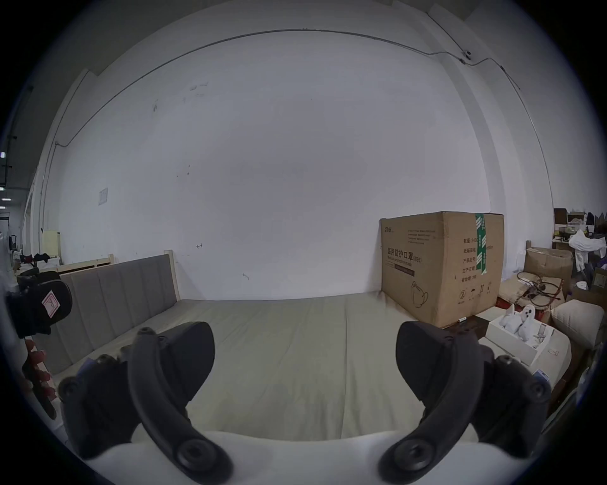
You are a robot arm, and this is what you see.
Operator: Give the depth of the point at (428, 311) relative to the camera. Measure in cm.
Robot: 62.9
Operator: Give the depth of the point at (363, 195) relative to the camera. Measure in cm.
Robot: 114.5
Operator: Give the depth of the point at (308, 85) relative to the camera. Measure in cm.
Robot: 107.5
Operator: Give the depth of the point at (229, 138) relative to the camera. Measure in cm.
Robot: 109.3
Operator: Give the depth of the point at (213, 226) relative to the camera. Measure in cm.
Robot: 113.1
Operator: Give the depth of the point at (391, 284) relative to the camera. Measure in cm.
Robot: 101.8
